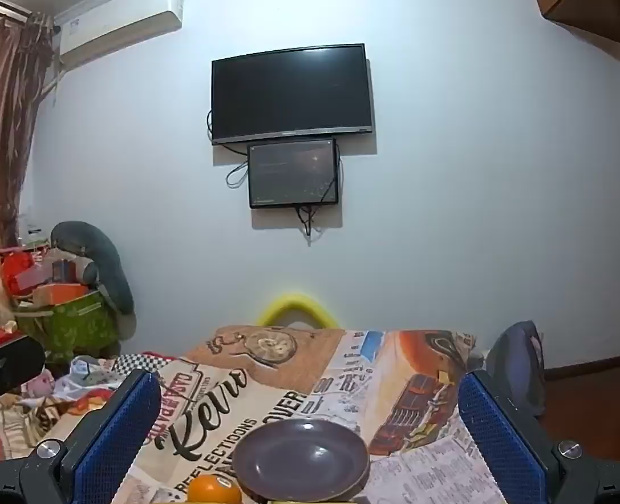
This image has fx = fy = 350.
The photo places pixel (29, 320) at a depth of 4.3 ft.
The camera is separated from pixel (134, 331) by 5.7 ft.
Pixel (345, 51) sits 4.7 ft from the camera.
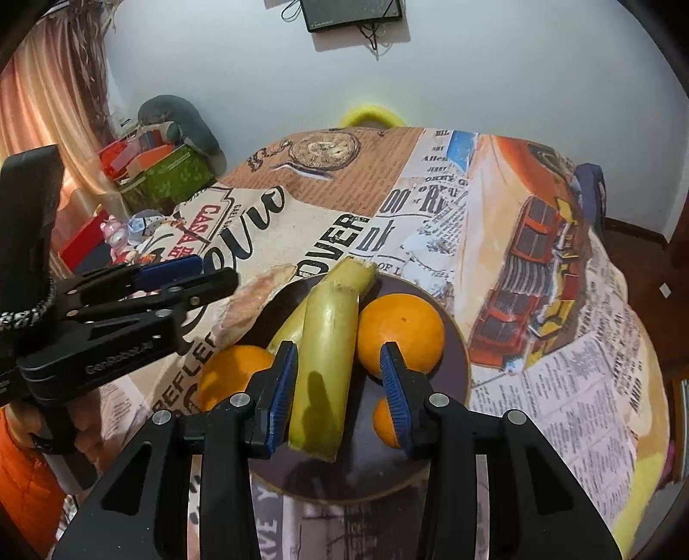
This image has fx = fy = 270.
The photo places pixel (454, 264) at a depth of 0.8 ft.
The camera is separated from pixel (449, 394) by 0.5 ft.
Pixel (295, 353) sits 0.4 ft from the camera.
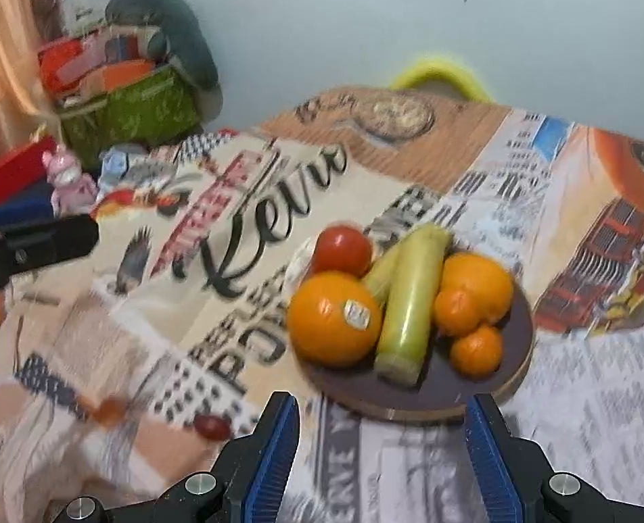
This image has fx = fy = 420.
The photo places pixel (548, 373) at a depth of 0.9 ft.
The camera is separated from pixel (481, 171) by 1.7 ft.
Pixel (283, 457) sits 0.3 ft from the camera.
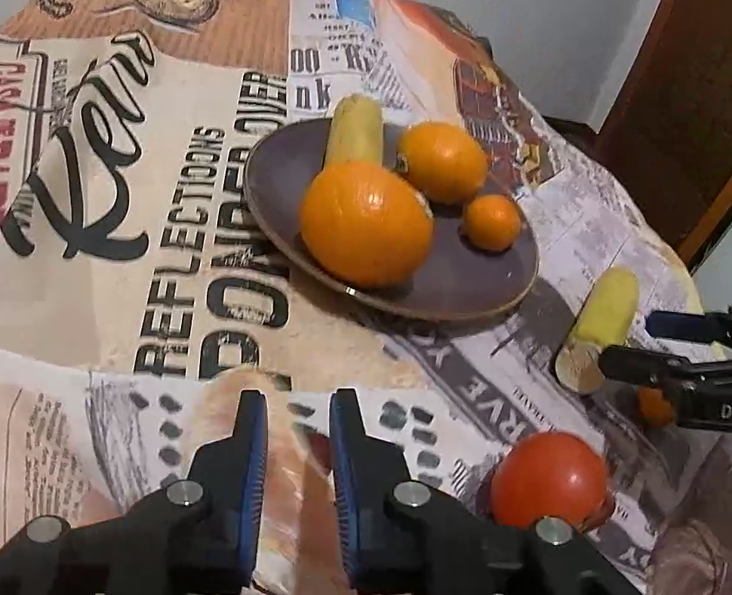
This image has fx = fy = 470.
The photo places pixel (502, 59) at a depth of 5.4 ft.
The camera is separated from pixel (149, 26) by 1.2 ft.
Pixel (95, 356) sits 0.6 ft from the camera.
